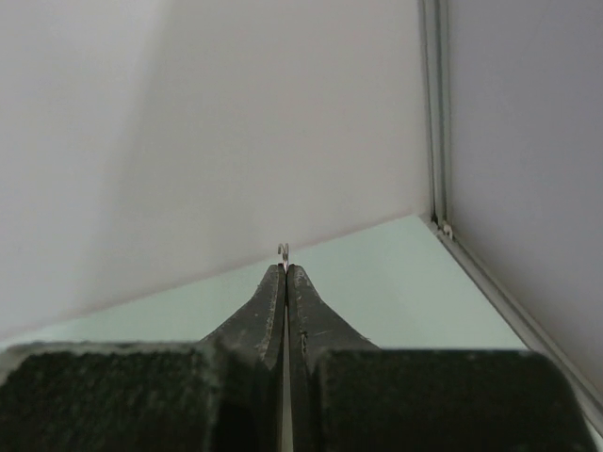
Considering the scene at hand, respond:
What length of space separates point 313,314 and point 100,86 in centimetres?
60.7

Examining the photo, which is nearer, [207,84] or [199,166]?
[207,84]

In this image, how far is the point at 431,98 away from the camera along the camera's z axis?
675mm

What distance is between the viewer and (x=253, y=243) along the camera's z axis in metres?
0.777

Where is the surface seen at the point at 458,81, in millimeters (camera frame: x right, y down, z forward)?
(236, -218, 617)

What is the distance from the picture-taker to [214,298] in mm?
735

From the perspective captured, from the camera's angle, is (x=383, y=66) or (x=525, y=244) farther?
(x=383, y=66)

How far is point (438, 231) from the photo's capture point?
30.16 inches

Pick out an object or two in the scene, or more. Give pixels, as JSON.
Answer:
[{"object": "keyring", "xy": [284, 250]}]

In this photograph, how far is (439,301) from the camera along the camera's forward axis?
616mm

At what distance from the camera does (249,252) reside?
787mm

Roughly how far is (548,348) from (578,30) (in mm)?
376

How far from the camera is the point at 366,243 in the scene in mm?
764

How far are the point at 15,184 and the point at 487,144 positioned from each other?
72.7cm

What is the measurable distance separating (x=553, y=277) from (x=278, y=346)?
55.0 cm

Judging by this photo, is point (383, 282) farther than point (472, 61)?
Yes

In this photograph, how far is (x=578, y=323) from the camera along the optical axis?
0.498 meters

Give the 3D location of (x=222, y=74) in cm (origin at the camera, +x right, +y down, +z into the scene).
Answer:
(-11.9, -22.7, 60.4)
